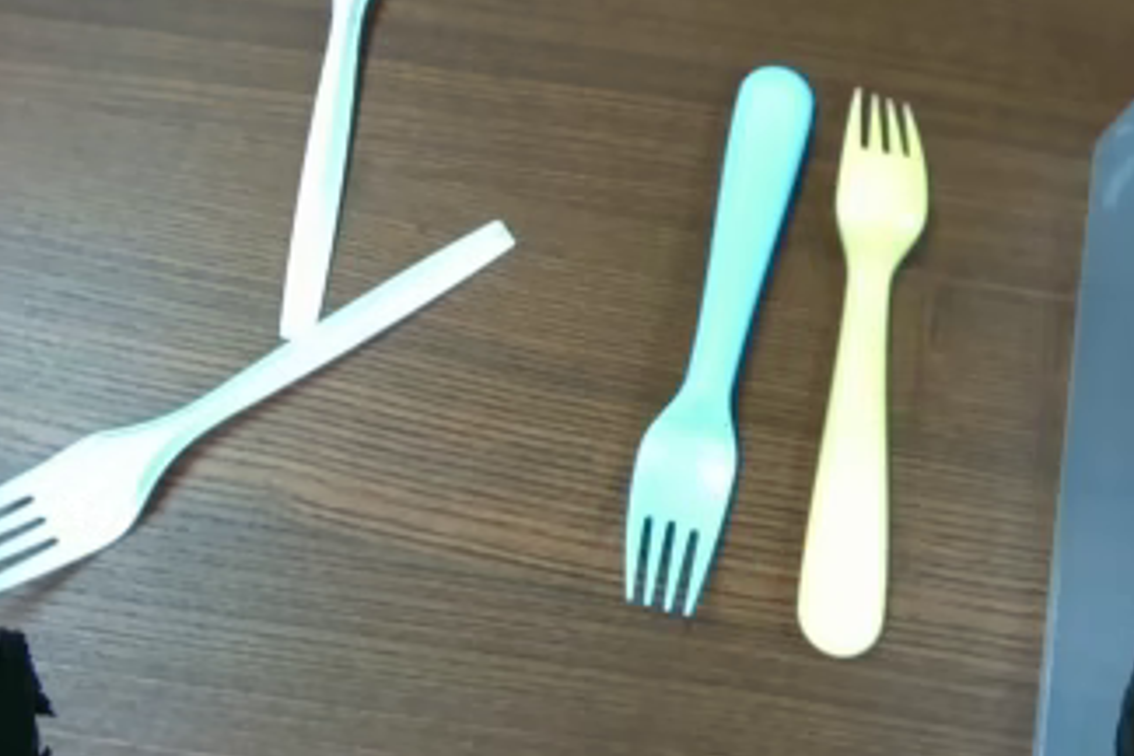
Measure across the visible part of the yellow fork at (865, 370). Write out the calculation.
Actual size ≈ 15.8 cm
Edges: (838, 656), (891, 102)
Apparent size = √((891 − 838)² + (656 − 102)²) = 557 px
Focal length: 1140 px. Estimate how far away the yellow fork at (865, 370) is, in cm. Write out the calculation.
Distance from the camera = focal length × actual size / apparent size = 1140 × 15.8 / 557 = 32.3 cm
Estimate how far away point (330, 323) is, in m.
0.301
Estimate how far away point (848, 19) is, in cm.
34.7
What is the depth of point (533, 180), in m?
0.322
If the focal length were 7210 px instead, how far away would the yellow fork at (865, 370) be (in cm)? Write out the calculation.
Distance from the camera = focal length × actual size / apparent size = 7210 × 15.8 / 557 = 204.5 cm
